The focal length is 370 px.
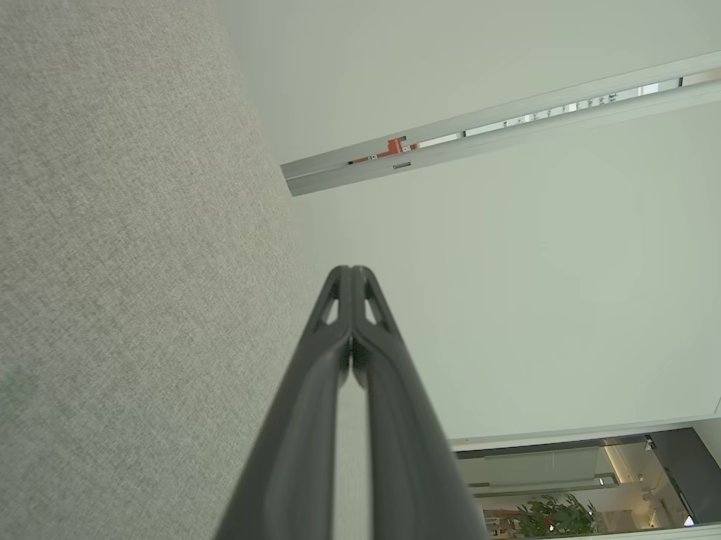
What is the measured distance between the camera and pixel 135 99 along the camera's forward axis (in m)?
0.19

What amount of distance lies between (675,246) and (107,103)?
39.44 inches

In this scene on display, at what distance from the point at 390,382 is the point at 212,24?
0.36 m

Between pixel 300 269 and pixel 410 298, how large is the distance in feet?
1.82

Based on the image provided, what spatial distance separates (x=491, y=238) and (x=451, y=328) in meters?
0.27

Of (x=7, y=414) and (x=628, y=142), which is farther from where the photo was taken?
(x=628, y=142)

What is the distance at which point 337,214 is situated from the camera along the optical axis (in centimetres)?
79.0

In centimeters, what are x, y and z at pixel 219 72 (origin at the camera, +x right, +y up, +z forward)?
(-11.9, 16.8, 29.5)

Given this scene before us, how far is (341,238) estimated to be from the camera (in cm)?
82.1

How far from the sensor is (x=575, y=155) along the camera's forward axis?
69.2cm

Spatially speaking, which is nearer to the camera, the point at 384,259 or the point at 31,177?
the point at 31,177

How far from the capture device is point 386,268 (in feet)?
2.82

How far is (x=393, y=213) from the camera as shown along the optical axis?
2.568ft

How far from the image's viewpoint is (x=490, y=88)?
25.07 inches

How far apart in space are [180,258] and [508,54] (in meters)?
0.64

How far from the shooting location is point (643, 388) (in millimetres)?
1030

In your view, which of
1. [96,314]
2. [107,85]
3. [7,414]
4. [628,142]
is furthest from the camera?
[628,142]

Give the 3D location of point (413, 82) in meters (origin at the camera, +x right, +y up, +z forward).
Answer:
(0.094, 0.333, 0.640)

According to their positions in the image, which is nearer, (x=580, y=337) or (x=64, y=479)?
(x=64, y=479)

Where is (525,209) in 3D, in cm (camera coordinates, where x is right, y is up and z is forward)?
(33.6, 12.4, 76.0)

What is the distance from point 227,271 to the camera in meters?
0.25

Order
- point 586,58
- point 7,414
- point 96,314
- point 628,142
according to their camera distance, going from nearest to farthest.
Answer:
point 7,414, point 96,314, point 586,58, point 628,142

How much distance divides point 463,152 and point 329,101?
0.27m
